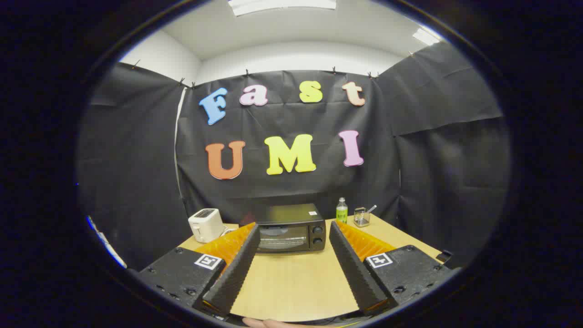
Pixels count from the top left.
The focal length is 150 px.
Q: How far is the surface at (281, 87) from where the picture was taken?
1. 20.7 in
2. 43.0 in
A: 2
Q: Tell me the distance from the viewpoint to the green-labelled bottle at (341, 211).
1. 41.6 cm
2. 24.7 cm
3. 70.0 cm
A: 3
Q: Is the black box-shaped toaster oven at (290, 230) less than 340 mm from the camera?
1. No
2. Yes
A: 1
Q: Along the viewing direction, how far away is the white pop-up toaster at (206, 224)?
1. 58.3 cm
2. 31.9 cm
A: 1
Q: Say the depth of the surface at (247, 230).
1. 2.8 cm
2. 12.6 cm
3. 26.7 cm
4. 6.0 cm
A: 2
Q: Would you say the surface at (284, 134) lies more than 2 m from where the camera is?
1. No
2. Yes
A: 1
